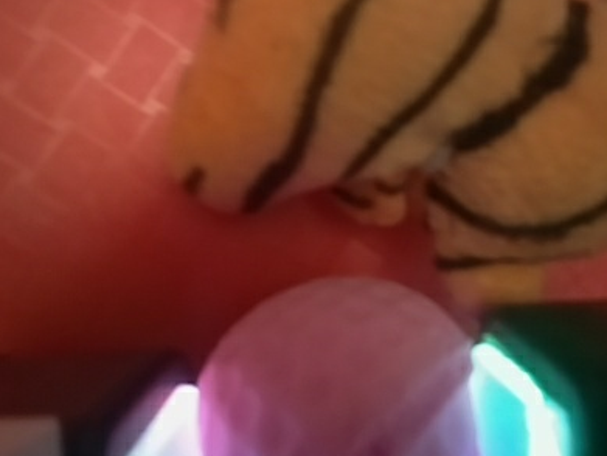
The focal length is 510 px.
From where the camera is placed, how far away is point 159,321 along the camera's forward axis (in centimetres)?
7.3

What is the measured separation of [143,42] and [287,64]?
33 mm

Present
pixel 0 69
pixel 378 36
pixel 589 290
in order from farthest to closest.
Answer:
pixel 589 290 → pixel 0 69 → pixel 378 36

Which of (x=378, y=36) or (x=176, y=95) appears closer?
(x=378, y=36)

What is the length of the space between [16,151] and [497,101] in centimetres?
5.9

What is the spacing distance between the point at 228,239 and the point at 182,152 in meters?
0.020

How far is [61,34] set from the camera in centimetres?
6.6

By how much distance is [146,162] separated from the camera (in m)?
0.071

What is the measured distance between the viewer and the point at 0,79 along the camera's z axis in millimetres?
65

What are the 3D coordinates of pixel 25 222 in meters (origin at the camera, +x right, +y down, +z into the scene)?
(-0.037, -0.001, 0.068)

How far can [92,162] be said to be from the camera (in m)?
0.069

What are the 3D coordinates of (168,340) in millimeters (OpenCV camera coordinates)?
(-19, 16, 74)

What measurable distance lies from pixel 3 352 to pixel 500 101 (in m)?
0.069

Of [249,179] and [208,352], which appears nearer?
[249,179]

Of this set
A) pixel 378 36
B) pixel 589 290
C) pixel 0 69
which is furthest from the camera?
pixel 589 290

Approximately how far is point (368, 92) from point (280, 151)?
11 millimetres

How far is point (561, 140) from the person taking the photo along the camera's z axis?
46 mm

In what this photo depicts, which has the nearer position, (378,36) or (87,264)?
(378,36)

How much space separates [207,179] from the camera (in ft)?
0.187

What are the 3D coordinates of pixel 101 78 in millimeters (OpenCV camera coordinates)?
(-27, -20, 68)

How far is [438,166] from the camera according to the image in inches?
2.07

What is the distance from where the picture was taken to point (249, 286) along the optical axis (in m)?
0.075

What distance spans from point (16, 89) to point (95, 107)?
10 mm
